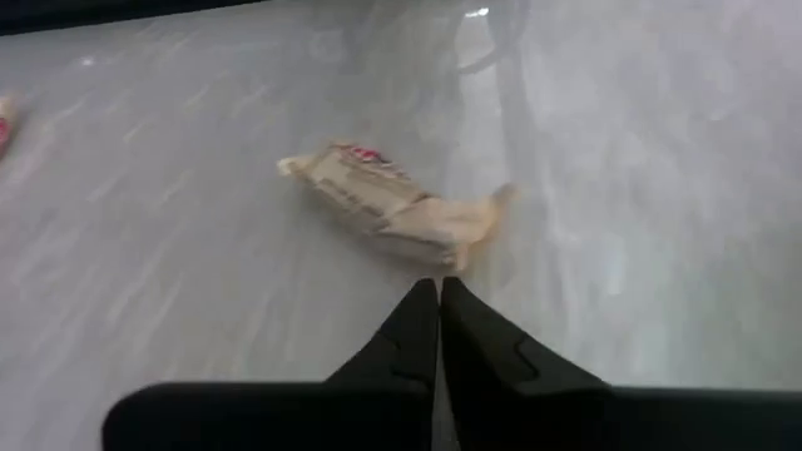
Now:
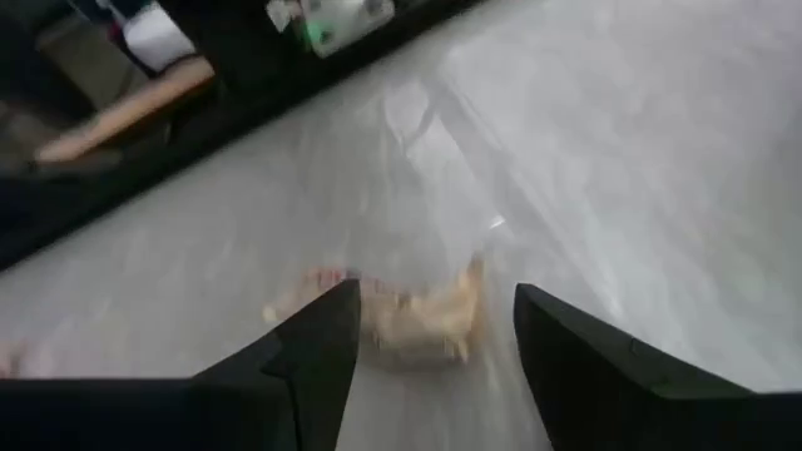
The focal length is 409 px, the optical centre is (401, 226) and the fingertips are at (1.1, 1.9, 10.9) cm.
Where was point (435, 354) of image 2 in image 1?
[432, 254]
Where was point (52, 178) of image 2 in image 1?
out of view
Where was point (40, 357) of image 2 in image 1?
[42, 129]
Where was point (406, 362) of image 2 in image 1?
[401, 253]
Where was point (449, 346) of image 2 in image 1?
[448, 251]
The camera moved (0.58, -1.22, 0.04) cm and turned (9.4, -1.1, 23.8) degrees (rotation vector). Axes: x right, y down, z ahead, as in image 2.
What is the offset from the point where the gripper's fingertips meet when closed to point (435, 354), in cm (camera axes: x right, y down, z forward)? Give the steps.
In image 1: (432, 254)
Lens distortion: small
With the camera's turn undone = (432, 254) rotated by (-9.4, 1.1, -23.8) degrees = (463, 304)
Parallax in y = 304 − 354 = -50 px
Pixels from centre = 304 − 226 = 78 px
Depth = (focal length × move down − pixels from centre × move ahead) ÷ parallax = (409 × (-1.22) − 78 × 0.04) ÷ (-50) = (-498.98 − 3.12) ÷ (-50) = -502.1 ÷ (-50) = 10.0 cm
Right of the camera = (x − centre x) × depth ÷ focal length = (435 − 401) × 10.0 ÷ 409 = 0.8 cm
Down from the camera = (y − centre y) × depth ÷ focal length = (354 − 226) × 10.0 ÷ 409 = 3.1 cm
From the fingertips = (right, down, depth) − fingertips = (0.8, 3.1, 10.0) − (1.1, 1.9, 10.9) = (-0.3, 1.2, -0.9) cm
Between the fingers? yes
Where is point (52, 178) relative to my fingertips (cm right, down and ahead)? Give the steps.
In image 1: out of view, so can't triangulate
Depth ≈ 23.7 cm
Right of the camera ≈ -20.6 cm
Down from the camera ≈ -2.8 cm
From the fingertips = (right, down, depth) − fingertips = (-20.6, -2.8, 23.7) − (1.1, 1.9, 10.9) = (-21.7, -4.7, 12.8) cm
Between the fingers? no
